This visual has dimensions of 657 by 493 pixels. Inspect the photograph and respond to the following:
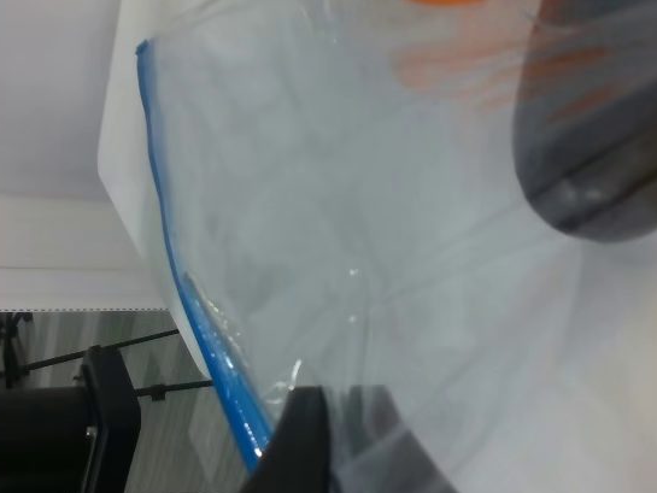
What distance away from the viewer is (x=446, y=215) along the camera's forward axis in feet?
1.098

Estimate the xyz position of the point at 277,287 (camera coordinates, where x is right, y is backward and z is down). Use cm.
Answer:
(-3.2, -45.6, 2.6)

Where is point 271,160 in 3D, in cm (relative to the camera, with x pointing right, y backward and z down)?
(-3.7, -48.4, -5.7)

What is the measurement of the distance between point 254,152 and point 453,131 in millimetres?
200

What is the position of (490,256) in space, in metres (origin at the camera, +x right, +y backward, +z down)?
(0.068, -0.310, 0.004)

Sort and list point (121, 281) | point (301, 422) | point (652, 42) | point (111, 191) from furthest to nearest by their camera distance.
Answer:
point (121, 281)
point (111, 191)
point (652, 42)
point (301, 422)

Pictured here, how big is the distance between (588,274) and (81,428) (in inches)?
18.86

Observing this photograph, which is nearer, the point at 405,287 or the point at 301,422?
the point at 301,422

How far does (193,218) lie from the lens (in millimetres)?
573

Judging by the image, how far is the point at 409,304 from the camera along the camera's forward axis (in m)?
0.348

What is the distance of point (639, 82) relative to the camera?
258 millimetres

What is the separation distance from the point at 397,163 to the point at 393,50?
2.39 inches

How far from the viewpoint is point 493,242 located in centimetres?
30.9

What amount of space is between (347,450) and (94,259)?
1680 mm

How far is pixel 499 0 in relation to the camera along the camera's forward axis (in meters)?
0.320

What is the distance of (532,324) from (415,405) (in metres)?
0.074

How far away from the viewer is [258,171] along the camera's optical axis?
497 millimetres

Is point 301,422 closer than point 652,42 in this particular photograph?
Yes

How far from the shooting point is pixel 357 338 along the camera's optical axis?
381mm

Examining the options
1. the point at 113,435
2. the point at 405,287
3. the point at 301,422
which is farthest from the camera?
the point at 113,435

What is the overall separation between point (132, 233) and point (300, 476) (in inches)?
27.87

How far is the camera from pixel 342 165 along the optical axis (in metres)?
0.413

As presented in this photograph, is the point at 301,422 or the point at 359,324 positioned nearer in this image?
the point at 301,422
